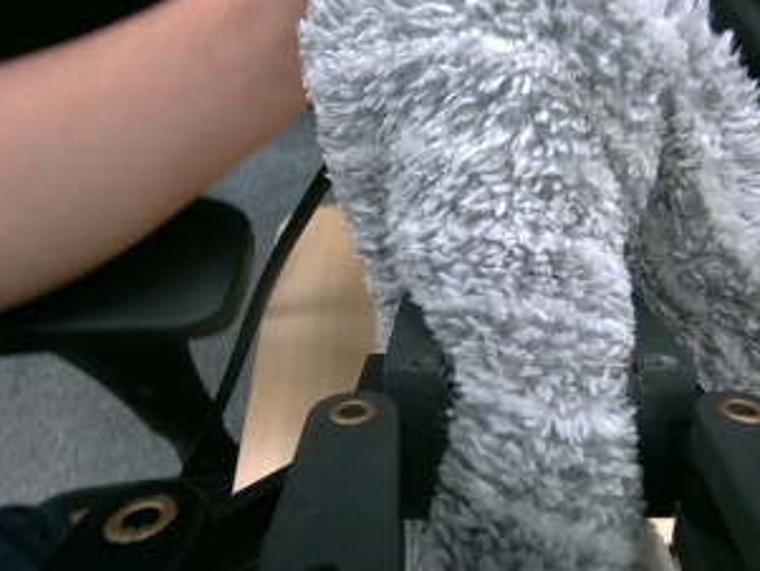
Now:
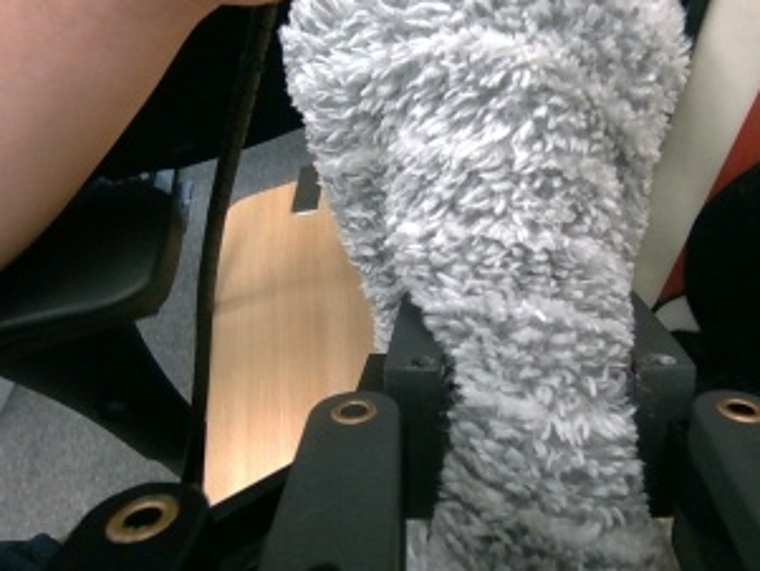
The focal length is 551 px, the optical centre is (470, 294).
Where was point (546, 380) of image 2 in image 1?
moved
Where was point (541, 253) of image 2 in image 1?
moved
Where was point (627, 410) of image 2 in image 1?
moved
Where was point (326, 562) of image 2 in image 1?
on the gripper
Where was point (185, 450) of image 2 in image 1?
[201, 437]
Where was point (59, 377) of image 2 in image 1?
[107, 362]
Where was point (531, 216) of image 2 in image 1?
moved
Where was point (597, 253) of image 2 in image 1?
moved
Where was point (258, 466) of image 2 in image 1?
hidden
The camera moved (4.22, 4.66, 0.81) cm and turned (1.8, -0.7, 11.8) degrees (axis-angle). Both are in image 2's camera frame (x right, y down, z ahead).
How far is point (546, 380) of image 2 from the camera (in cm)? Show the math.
Same point in image 1: it moved, so can't triangulate
Depth by eye ≈ 7.7 cm
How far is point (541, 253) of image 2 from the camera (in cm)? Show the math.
Same point in image 1: it moved, so can't triangulate
Depth by eye ≈ 7.7 cm
